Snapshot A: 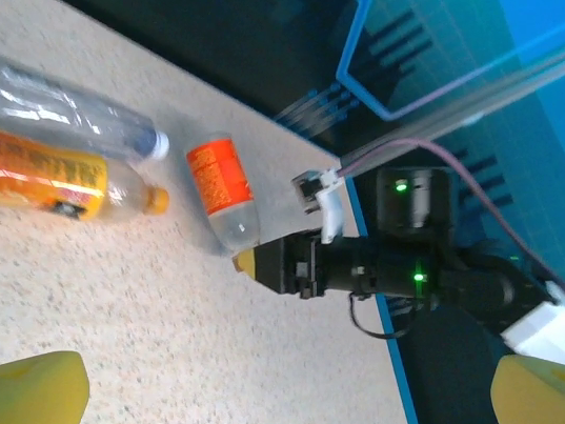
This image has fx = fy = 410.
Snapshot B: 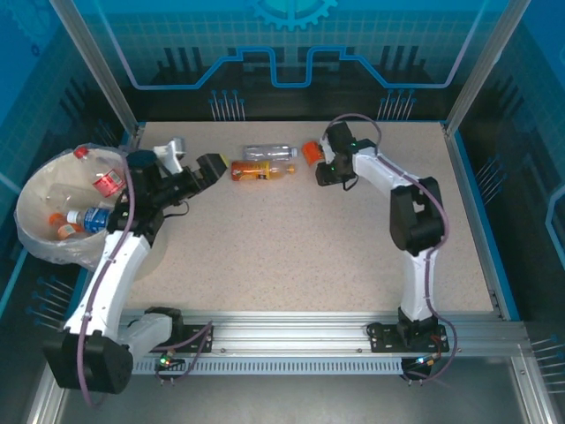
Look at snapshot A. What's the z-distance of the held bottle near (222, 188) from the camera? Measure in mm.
455 mm

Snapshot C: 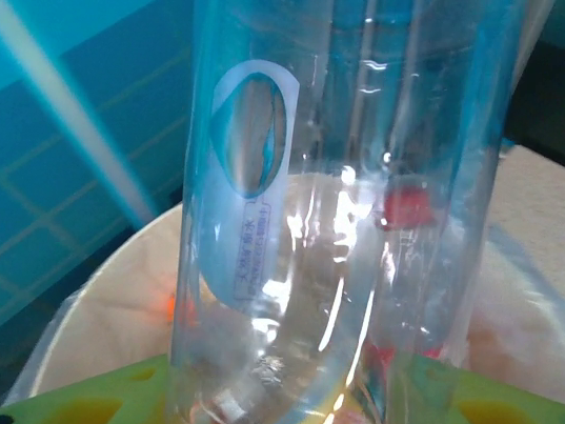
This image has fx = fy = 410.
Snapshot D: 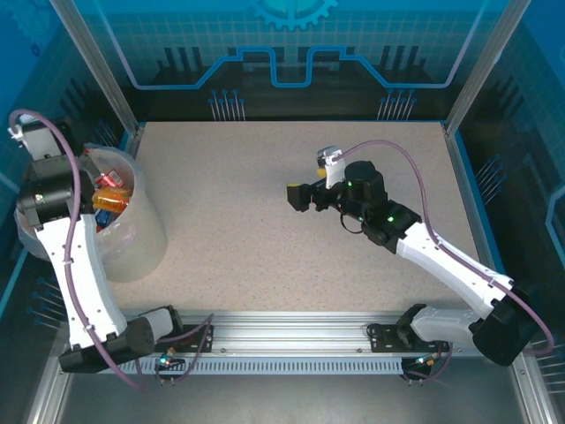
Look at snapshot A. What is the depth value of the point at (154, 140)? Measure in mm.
448 mm

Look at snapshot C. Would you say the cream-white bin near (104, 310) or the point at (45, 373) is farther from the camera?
the cream-white bin near (104, 310)

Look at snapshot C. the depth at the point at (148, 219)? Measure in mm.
266 mm

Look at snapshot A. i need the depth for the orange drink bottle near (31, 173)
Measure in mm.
309 mm

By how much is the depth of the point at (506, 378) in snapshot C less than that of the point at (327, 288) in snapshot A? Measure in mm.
197 mm

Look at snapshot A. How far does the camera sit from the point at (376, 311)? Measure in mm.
819 mm

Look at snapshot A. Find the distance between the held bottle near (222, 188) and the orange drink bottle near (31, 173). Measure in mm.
192 mm

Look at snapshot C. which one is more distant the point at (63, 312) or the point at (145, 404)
the point at (63, 312)

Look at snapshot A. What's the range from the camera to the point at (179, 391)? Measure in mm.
404 mm

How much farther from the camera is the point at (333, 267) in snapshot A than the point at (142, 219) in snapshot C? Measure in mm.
143 mm

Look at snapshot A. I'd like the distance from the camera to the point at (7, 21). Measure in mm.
411 mm

